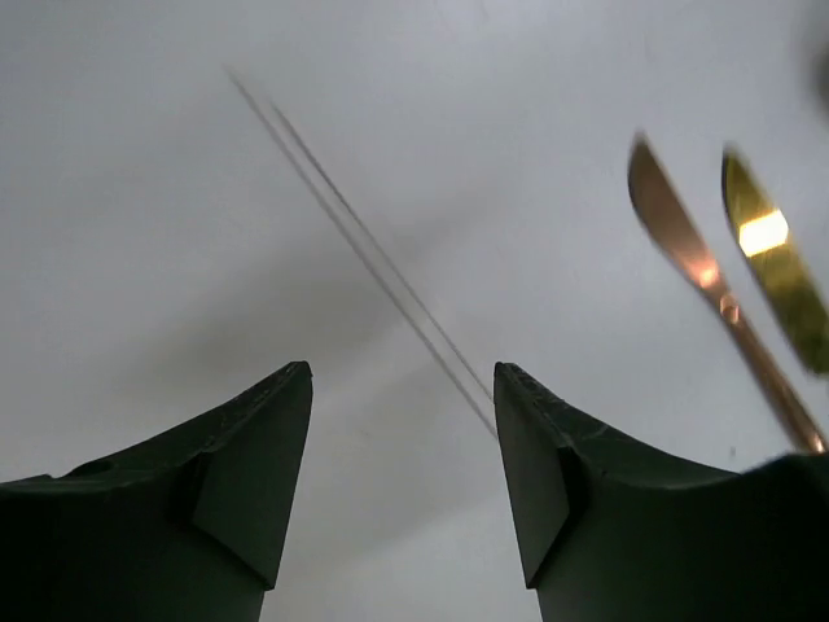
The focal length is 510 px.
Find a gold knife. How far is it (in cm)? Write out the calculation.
Pixel: (758, 220)
Opposite edges: (752, 271), (797, 251)
Size in the image = sqrt((797 - 752)^2 + (271 - 251)^2) = 49 px
Physical size ≈ 1.8 cm
Depth = focal length * physical size / size in the image = 510 * 1.8 / 49 = 18.7 cm
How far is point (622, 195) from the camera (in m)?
0.182
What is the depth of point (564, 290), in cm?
19.4
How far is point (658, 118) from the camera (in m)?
0.173
